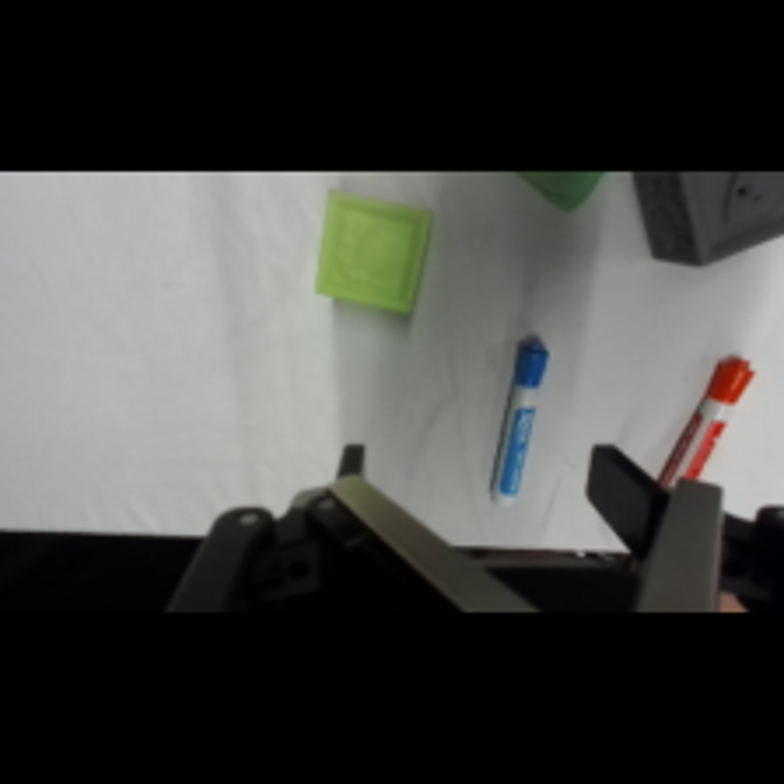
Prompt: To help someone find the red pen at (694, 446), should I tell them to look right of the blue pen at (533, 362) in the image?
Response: yes

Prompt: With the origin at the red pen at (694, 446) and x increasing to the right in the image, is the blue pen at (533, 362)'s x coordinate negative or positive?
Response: negative

